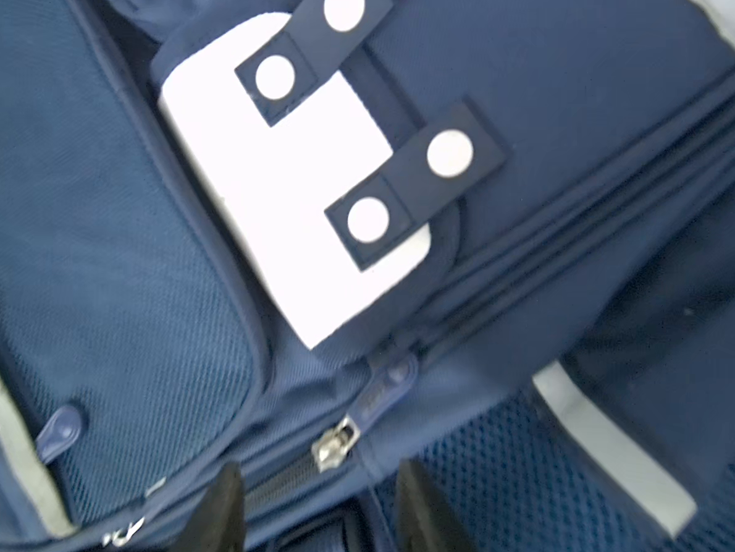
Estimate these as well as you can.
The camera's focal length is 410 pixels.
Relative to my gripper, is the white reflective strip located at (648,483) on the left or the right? My answer: right.
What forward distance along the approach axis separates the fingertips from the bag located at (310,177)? 75 millimetres or so.
